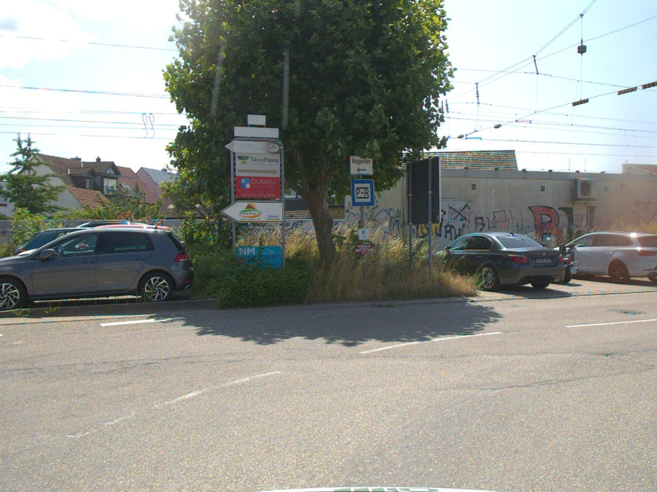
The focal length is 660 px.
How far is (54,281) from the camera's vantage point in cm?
1242

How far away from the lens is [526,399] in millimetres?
6352

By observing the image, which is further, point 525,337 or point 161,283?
point 161,283

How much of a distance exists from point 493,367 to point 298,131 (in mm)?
8484

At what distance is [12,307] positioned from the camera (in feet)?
40.3

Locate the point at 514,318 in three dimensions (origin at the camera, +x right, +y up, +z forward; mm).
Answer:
(3331, -1241, 11798)

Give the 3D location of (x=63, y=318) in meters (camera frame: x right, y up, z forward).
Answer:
(-4.56, -1.19, 11.56)

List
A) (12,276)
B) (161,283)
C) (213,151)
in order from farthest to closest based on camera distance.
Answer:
(213,151) → (161,283) → (12,276)

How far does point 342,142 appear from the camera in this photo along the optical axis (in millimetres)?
14060

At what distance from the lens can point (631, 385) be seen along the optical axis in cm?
685

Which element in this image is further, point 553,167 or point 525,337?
point 553,167

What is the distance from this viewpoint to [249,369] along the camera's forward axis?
25.4 ft

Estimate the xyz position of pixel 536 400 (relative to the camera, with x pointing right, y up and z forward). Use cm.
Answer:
(200, -142, 633)

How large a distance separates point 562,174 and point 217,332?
60.7 ft

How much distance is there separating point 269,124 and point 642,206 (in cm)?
1792

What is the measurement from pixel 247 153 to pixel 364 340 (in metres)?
6.32

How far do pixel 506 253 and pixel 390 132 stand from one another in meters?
4.40

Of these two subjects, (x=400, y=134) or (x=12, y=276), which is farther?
(x=400, y=134)

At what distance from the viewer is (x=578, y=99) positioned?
91.4ft

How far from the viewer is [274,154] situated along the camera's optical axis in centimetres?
1470

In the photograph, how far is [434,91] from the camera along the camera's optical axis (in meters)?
15.1

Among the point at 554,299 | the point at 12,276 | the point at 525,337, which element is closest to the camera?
the point at 525,337

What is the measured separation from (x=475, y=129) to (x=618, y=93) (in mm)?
10551
